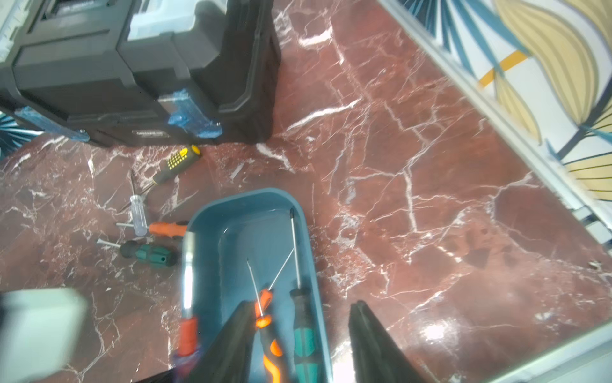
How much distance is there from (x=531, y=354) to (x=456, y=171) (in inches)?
7.89

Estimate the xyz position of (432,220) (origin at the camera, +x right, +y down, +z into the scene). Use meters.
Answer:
(0.174, 0.039, 0.284)

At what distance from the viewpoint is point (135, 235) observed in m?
0.378

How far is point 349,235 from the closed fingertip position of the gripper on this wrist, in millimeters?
217

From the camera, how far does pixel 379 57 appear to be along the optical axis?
14.35 inches

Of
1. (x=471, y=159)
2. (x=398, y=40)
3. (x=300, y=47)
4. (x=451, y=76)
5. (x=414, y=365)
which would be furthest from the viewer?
(x=300, y=47)

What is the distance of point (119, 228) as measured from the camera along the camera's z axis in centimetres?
38.9

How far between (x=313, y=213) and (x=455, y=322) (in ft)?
0.688

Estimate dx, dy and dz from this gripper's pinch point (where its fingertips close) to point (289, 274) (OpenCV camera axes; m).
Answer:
(-0.016, 0.061, 0.207)

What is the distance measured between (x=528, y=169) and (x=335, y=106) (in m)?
0.271

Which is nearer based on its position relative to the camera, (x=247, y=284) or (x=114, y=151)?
(x=247, y=284)

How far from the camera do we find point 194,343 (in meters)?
0.164

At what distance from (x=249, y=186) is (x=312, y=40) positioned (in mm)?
283

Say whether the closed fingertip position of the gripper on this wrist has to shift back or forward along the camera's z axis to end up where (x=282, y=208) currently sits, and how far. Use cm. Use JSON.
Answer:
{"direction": "forward", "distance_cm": 22.4}

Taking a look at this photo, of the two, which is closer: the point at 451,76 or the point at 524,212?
the point at 524,212

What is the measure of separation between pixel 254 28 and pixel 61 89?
24.9 cm

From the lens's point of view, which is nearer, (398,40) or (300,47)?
(398,40)

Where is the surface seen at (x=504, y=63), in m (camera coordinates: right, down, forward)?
(0.299, -0.172, 0.314)

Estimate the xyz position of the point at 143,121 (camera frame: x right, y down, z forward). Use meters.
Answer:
(-0.217, -0.087, 0.297)

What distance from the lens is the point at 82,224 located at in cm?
41.0

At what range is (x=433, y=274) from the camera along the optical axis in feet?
0.881

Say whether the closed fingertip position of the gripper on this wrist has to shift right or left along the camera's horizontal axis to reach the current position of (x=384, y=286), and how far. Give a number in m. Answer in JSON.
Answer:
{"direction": "right", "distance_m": 0.107}

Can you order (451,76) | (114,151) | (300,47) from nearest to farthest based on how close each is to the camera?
(451,76), (300,47), (114,151)

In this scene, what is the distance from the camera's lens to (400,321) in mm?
263

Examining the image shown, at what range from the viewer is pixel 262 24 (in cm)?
28.7

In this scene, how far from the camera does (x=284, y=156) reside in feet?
1.162

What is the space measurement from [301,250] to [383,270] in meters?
0.112
